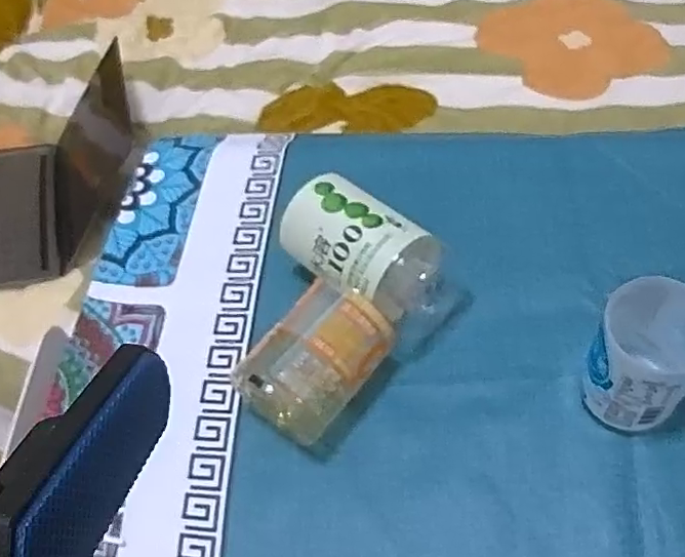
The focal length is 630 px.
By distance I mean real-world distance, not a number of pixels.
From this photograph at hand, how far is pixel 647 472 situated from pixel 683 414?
1.76 inches

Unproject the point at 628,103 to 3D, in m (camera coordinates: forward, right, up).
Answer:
(0.759, 0.379, 0.228)

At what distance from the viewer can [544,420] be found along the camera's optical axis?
0.349 metres

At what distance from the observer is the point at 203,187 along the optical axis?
1.625 feet

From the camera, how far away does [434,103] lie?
80.6 cm

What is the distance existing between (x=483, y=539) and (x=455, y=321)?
0.462 ft

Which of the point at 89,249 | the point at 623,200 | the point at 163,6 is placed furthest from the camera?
the point at 163,6

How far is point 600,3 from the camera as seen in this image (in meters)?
0.891

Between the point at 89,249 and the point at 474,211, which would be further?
the point at 89,249

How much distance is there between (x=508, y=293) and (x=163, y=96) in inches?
26.52

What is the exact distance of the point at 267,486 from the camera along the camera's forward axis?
1.144 ft

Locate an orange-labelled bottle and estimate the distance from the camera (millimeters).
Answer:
(319, 364), 331 millimeters

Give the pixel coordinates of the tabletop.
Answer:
(493,528)

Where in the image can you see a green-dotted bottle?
(360, 241)

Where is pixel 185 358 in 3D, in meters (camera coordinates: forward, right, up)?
(0.406, -0.103, -0.054)

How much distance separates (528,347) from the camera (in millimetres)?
379

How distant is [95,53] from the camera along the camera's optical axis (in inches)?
38.25

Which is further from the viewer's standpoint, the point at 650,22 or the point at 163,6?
the point at 163,6

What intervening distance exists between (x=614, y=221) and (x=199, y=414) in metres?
0.313

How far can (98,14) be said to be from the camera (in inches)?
41.70

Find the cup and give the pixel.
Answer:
[647, 354]
